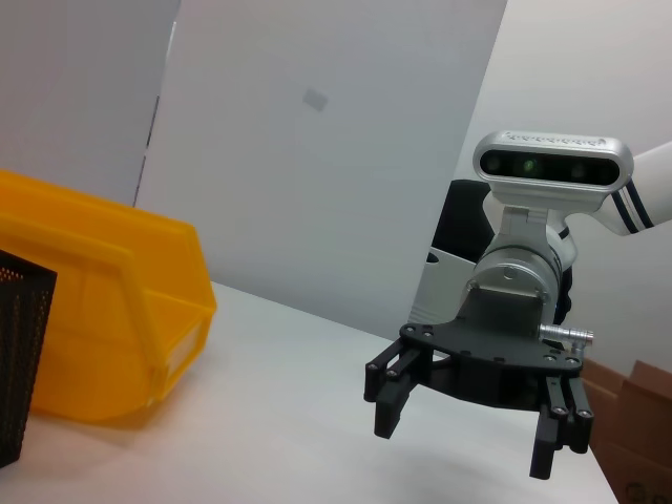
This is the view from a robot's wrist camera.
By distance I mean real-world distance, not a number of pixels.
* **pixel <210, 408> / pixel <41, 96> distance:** 44 centimetres
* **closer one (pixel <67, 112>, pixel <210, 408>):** Pixel <210, 408>
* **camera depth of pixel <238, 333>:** 67 centimetres
